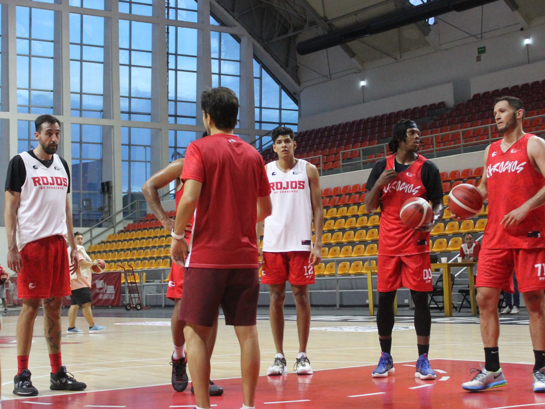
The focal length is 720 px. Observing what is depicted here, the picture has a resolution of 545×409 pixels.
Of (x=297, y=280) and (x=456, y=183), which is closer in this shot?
(x=297, y=280)

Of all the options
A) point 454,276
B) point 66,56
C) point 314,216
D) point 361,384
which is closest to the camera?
point 361,384

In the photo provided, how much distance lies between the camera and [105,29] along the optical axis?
91.1 ft

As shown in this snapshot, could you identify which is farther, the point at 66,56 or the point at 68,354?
the point at 66,56

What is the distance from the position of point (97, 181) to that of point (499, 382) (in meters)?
24.8

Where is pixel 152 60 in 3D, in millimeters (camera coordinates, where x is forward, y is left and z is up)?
(28652, 4842, 5781)

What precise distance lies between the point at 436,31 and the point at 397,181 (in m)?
21.9

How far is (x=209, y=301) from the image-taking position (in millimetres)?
3560

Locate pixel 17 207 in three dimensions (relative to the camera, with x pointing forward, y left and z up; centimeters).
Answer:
(508, 182, -2)

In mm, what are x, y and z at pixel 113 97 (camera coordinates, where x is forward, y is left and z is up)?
(27232, 6094, 4083)

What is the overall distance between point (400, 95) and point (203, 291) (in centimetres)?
2464

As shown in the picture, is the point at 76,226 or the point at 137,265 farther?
the point at 76,226

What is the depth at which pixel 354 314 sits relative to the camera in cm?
1398

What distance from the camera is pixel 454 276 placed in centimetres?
1492

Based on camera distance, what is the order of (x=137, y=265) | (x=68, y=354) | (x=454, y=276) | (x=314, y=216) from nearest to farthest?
(x=314, y=216) → (x=68, y=354) → (x=454, y=276) → (x=137, y=265)

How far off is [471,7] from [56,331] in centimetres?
1951

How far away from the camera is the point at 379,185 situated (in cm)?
561

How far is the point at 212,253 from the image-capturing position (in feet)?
11.7

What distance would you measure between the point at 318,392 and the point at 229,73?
26520 mm

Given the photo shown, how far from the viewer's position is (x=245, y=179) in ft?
12.1

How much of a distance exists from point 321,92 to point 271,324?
2558 cm

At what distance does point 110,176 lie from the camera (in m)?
27.6

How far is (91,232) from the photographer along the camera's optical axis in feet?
88.9
